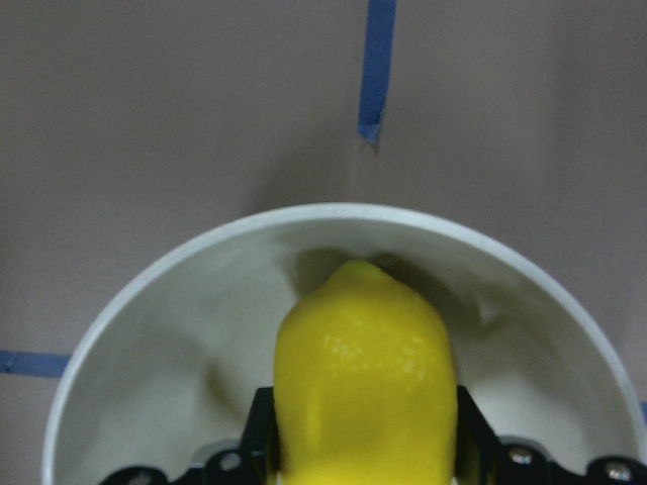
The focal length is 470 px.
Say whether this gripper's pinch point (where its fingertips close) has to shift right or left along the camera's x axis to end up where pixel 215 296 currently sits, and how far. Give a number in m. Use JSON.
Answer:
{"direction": "left", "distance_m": 0.048}

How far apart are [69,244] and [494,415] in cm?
17.3

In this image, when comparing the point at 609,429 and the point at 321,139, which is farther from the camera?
the point at 321,139

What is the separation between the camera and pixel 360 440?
12.2 cm

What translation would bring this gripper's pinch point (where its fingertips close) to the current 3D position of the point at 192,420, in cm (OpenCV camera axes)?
(-5.9, 0.4, 0.4)

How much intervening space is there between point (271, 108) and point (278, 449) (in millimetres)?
114

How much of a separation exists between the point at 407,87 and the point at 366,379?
0.10 m

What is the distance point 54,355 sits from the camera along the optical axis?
18.7 cm

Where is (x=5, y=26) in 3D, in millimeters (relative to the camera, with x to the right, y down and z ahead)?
(-119, -78, 170)

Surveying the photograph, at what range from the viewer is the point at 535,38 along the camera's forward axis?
0.535 ft

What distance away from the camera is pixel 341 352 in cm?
12.5

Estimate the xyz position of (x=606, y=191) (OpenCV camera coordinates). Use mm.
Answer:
(100, -17, 169)

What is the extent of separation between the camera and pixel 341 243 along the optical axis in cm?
15.1

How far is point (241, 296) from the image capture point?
16.4 cm

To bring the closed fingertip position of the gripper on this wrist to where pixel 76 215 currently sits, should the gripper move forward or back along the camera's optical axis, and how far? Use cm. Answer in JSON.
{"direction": "forward", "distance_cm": 1.9}

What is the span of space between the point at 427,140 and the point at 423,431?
3.88 inches

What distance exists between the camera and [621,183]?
169 millimetres

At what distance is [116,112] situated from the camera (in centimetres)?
17.3

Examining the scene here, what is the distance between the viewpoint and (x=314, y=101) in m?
0.17

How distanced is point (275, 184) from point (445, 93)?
0.07 meters

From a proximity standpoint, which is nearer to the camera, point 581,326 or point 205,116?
point 581,326

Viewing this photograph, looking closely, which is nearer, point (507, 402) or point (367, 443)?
point (367, 443)

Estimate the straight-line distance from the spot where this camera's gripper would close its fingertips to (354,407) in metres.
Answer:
0.04

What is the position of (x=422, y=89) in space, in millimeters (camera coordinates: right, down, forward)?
(33, -54, 167)

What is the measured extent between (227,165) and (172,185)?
0.02 meters
